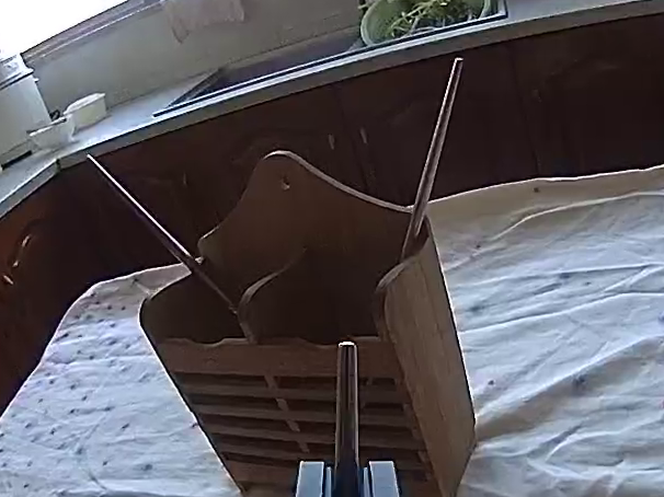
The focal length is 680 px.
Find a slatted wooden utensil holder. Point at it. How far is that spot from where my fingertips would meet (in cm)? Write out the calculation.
Where the fingertips would meet: pixel (343, 492), depth ≈ 12.9 cm
Slatted wooden utensil holder: pixel (308, 254), depth ≈ 35.6 cm
Forward = object depth − fingertip depth = 35.6 − 12.9 = 22.7 cm
Right of the fingertips ≈ -1.6 cm
Down from the fingertips ≈ -6.4 cm
Total distance = √(forward² + right² + down²) = √(22.7² + (-1.6)² + (-6.4)²) = 23.6 cm
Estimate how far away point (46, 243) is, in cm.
146.4
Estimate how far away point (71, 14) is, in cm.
206.9
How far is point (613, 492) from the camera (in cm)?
31.5
